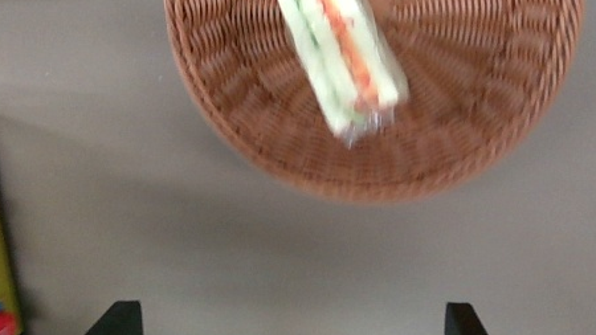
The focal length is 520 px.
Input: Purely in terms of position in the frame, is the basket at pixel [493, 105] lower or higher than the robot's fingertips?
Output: In the frame, the basket at pixel [493, 105] appears higher than the robot's fingertips.
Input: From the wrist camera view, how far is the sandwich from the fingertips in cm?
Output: The sandwich is 20.5 cm away.
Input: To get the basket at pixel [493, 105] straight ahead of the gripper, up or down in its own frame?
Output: The gripper should go up.
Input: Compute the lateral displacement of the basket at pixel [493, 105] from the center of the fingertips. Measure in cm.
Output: Best guess: 13.8 cm to the right.
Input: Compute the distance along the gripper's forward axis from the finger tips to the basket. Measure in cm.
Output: About 25.1 cm, forward only.
